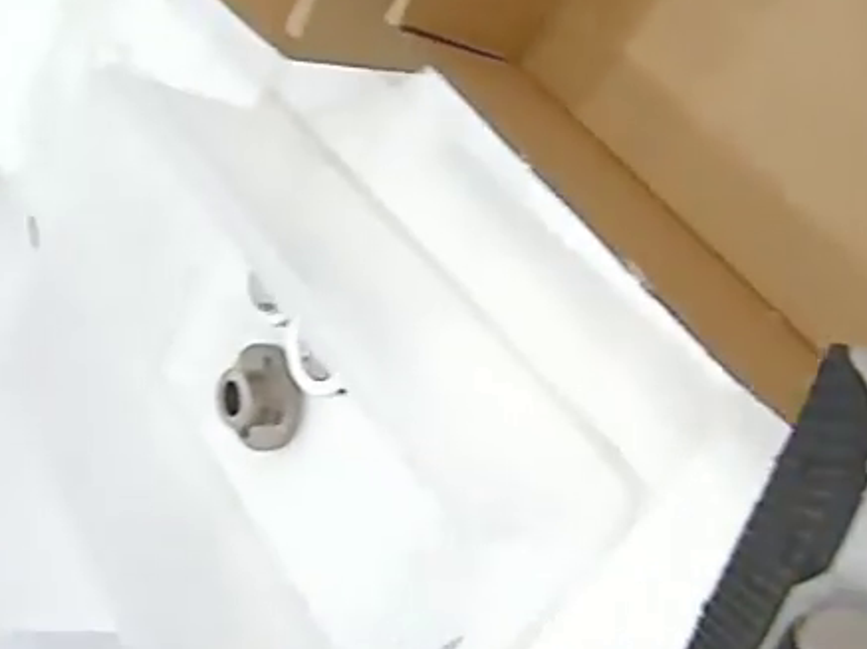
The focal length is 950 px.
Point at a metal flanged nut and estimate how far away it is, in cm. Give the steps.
Position in the image: (250, 403)
Endpoints: (240, 350), (281, 447)
Size in the image = sqrt((281 - 240)^2 + (447 - 350)^2) = 105 px
Physical size: about 5.4 cm
Depth = focal length * physical size / size in the image = 950 * 5.4 / 105 = 48.9 cm
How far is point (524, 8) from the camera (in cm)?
34.5
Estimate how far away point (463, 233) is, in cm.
40.1
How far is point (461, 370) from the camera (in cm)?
35.7
